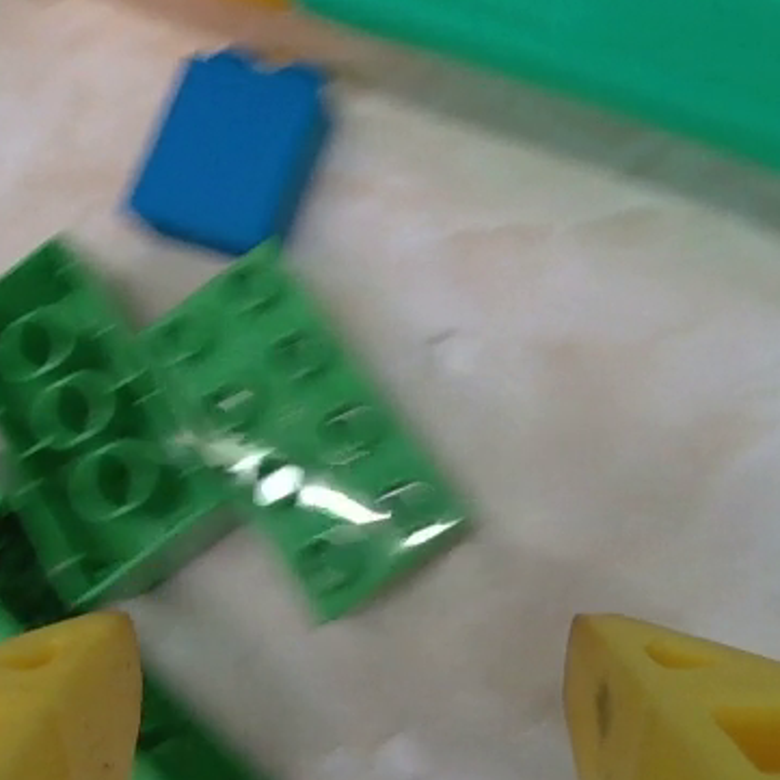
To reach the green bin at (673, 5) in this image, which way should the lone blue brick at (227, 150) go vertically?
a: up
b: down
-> a
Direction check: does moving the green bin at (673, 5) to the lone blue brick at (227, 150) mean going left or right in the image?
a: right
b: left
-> b
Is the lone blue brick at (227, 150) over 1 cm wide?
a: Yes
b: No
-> a
